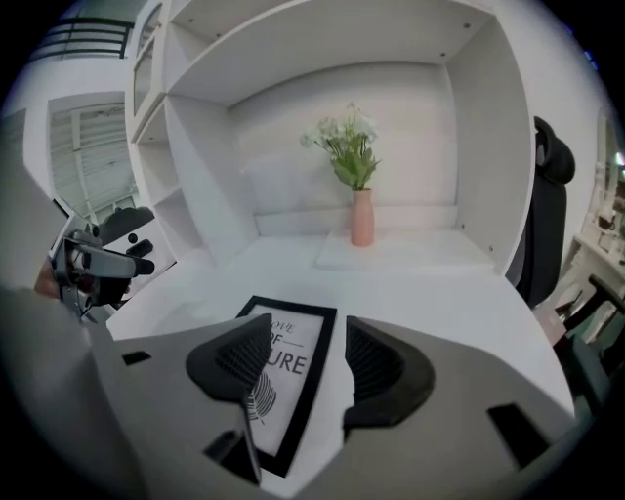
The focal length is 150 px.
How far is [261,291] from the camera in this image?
280 millimetres

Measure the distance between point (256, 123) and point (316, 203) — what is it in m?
0.342

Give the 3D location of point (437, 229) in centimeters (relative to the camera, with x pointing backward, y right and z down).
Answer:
(-35.1, 36.4, -4.9)

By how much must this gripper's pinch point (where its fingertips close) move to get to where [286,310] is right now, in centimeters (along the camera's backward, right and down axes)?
(-11.0, -3.1, 4.5)

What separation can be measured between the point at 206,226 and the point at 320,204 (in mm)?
345

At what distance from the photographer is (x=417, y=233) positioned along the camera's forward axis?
35.2 cm

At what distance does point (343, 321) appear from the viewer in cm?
19.6

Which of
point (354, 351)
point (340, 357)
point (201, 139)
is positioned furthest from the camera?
point (201, 139)

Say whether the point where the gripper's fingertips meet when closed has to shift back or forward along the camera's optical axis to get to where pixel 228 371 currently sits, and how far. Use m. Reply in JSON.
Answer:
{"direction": "back", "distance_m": 0.060}

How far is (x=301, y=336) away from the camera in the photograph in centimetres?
17.8

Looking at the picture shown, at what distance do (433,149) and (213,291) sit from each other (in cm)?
66.6

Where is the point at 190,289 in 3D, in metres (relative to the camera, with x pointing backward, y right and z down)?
(-0.310, -0.308, 0.110)

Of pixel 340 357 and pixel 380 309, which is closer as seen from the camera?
pixel 340 357

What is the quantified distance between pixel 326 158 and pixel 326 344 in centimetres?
44.7

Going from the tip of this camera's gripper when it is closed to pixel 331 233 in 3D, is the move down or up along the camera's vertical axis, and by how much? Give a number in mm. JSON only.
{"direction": "up", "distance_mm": 92}

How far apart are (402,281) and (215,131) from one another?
629 millimetres

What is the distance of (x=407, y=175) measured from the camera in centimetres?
34.9

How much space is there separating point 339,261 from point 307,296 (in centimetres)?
10.5

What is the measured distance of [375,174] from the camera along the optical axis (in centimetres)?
37.6

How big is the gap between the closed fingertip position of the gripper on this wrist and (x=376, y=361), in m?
0.062

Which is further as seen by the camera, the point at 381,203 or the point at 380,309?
the point at 381,203

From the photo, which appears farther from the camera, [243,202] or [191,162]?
[243,202]

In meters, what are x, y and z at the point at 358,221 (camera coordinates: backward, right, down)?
(-0.318, 0.106, -0.057)

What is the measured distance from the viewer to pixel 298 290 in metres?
0.268

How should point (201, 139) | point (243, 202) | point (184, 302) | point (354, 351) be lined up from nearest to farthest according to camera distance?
point (354, 351) → point (184, 302) → point (201, 139) → point (243, 202)

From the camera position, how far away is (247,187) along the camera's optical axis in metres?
0.500

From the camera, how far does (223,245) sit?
1.328 feet
